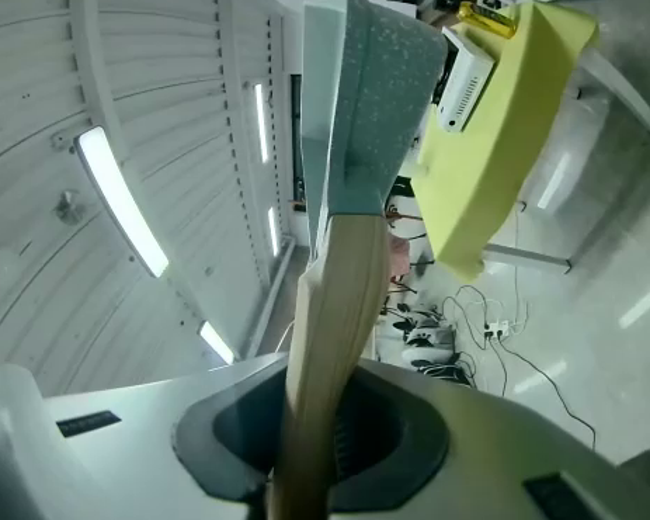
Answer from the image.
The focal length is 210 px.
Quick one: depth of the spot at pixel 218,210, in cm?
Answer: Around 274.6 centimetres.
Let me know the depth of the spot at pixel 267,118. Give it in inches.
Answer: The depth is 145.8 inches.
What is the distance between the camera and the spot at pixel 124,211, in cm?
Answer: It's 100.9 centimetres away.
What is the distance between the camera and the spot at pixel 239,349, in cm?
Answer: Its depth is about 405.8 centimetres.
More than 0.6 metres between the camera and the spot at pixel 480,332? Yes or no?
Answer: Yes.
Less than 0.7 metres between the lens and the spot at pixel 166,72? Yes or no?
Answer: No.
